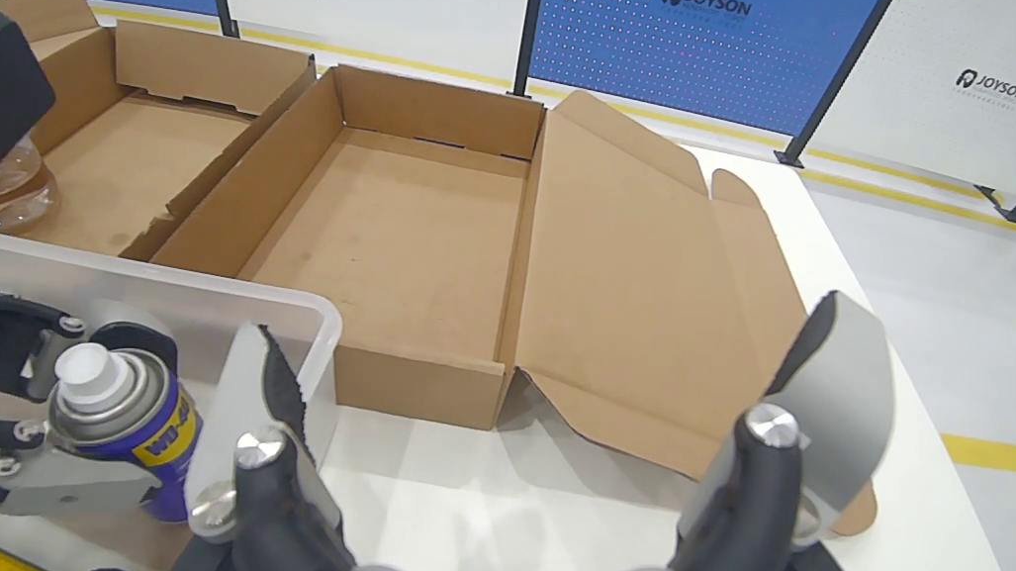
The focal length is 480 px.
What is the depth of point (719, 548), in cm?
6.7
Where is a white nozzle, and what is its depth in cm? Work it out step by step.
Location: (97, 378)
Edges: (91, 343), (99, 412)
Size in the image = sqrt((99 - 91)**2 + (412 - 343)**2) = 69 px
Actual size ~ 2.5 cm
Depth = focal length * actual size / size in the image = 480 * 2.5 / 69 = 17.4 cm
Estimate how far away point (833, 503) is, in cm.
8.1
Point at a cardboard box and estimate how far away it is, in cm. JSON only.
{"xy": [475, 237], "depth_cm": 41.4}
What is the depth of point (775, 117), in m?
2.342
